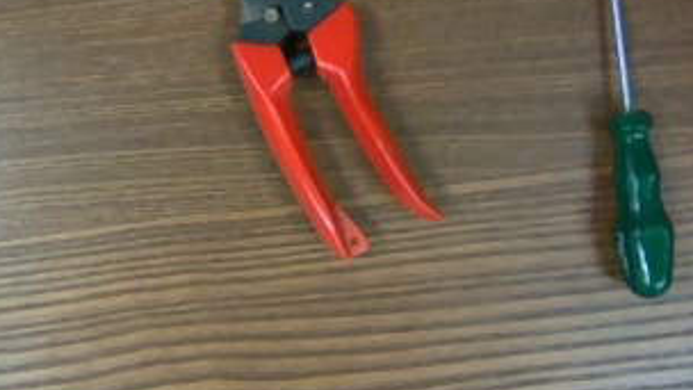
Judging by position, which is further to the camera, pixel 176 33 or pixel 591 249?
pixel 591 249

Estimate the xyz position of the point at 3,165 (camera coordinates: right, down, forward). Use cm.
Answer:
(-14.9, -1.3, 30.2)

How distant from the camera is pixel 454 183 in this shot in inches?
12.69

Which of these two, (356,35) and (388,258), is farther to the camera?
(388,258)

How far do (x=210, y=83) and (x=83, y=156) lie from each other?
0.064m

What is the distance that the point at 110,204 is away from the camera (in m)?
0.308

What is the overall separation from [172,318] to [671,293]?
0.208 meters

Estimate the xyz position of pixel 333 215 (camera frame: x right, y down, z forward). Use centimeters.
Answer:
(-0.6, 0.8, 30.3)

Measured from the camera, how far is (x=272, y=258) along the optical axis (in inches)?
12.48

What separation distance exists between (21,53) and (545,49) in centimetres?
22.0

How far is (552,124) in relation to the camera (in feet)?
1.065

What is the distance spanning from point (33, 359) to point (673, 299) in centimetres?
27.3

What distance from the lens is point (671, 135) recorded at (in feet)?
1.082

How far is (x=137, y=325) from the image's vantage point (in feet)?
1.028

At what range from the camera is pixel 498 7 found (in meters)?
0.319

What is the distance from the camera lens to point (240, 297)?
0.317 meters

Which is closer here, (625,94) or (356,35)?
(356,35)

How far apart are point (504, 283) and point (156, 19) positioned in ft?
0.604

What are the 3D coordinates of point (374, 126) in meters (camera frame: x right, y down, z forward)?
(0.010, -0.027, 0.300)

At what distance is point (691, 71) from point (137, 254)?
0.239 m

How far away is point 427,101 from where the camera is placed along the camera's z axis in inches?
12.54
